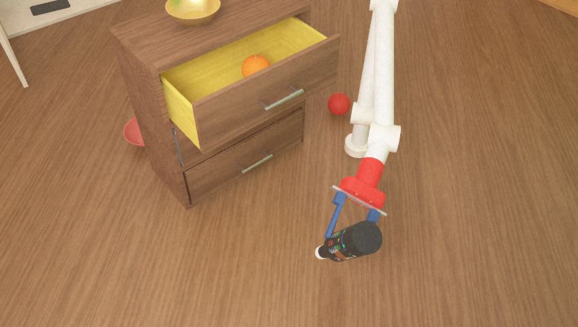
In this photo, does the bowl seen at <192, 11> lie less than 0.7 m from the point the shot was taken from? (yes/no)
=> No.
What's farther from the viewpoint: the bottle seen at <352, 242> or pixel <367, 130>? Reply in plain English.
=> Between the bottle seen at <352, 242> and pixel <367, 130>, the greater distance from the camera belongs to pixel <367, 130>.
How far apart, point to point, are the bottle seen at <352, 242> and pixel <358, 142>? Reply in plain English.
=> Going straight from the bottle seen at <352, 242> to pixel <358, 142> covers 0.6 m.
